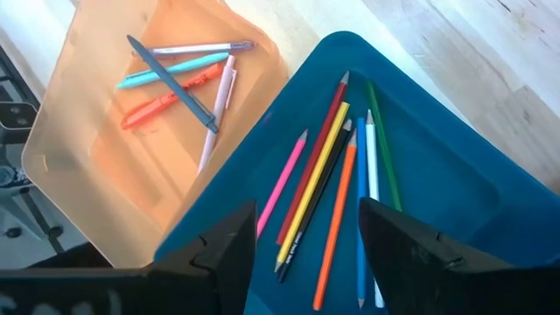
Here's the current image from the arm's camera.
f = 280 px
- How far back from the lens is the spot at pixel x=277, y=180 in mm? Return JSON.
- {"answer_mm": 271}
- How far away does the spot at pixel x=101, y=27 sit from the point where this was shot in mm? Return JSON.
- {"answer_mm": 311}
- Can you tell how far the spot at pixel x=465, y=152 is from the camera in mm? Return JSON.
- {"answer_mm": 214}
